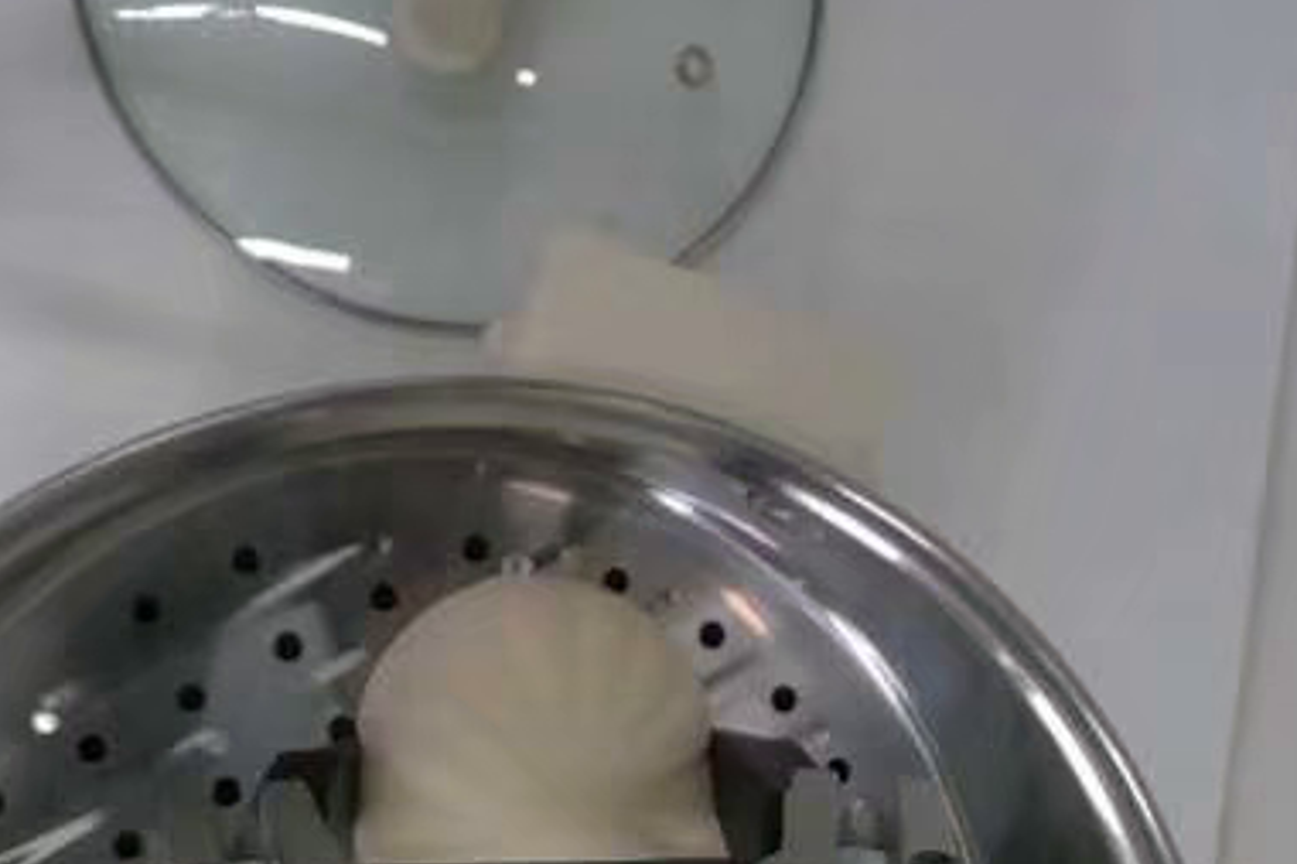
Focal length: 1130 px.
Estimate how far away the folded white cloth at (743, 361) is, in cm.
23.7
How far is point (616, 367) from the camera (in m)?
0.229
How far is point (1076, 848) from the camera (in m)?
0.223
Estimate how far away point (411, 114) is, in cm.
42.3
